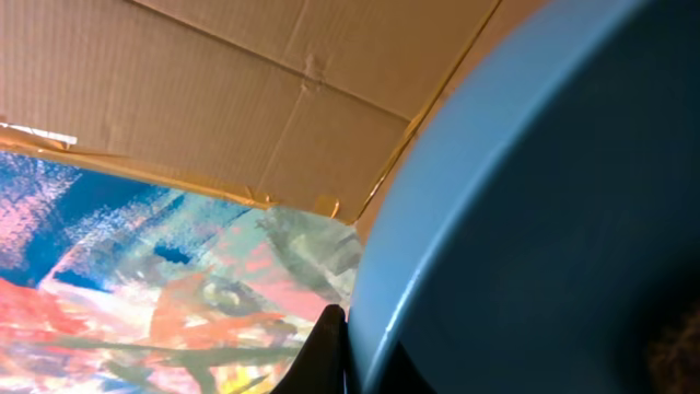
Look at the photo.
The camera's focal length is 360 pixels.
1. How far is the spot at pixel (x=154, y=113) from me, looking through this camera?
44.3cm.
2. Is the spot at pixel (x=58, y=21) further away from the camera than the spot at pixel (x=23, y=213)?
Nope.
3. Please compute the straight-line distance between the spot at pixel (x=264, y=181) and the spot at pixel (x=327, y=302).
37.6cm.
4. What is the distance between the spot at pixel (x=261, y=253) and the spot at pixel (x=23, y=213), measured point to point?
34.9cm.
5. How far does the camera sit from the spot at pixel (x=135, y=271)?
61.4cm.
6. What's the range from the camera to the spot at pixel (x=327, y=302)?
80.4cm.
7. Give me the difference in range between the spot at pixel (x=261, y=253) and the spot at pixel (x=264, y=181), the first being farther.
11.1cm.
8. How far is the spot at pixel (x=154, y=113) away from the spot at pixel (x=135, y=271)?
31.9cm.
